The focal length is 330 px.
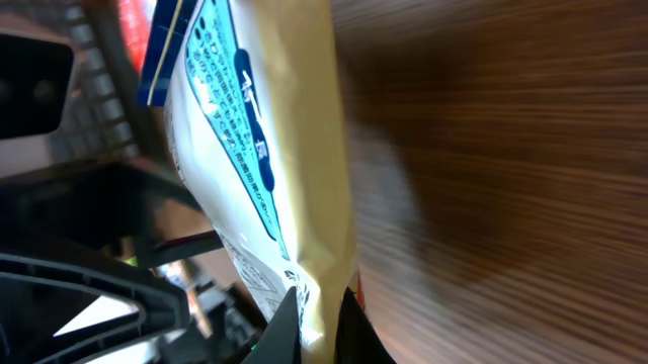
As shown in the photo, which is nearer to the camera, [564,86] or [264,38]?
[264,38]

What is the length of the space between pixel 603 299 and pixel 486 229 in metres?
0.043

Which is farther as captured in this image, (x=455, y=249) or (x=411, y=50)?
(x=455, y=249)

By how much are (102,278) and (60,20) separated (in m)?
0.499

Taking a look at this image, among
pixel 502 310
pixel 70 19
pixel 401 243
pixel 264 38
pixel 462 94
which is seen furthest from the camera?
pixel 70 19

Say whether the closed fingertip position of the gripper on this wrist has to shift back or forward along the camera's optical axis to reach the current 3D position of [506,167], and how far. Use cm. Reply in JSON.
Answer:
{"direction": "forward", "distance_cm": 2.5}

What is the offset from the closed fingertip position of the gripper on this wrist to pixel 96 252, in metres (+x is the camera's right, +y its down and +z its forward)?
(-0.078, -0.010, 0.019)

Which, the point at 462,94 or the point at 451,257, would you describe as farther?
the point at 451,257

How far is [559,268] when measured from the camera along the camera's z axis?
11.9cm

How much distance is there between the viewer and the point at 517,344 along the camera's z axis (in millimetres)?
145

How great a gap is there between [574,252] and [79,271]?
16.5cm

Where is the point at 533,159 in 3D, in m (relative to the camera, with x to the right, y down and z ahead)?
(0.073, -0.008, 0.111)

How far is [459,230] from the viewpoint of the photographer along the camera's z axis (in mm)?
146

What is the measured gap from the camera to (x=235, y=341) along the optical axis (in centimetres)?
45.4

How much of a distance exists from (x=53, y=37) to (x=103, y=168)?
6.6cm

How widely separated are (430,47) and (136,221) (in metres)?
0.172

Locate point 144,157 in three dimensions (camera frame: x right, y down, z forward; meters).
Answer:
(-0.284, -0.039, 0.526)

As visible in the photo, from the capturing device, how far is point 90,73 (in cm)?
46.5

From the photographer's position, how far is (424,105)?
0.136 m

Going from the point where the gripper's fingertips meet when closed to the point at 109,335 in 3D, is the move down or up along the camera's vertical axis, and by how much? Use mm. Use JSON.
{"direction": "down", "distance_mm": 20}

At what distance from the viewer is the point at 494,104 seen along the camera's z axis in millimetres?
115

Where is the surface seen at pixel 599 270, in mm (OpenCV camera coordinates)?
(93, 30, 108)

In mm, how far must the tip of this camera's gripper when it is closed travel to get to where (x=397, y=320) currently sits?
137

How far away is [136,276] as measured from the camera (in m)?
0.112

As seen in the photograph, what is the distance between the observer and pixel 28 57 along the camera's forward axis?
12.0 cm

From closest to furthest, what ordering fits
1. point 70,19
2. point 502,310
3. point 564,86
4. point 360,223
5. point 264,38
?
1. point 264,38
2. point 564,86
3. point 502,310
4. point 360,223
5. point 70,19

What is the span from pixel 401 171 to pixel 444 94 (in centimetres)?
4.5
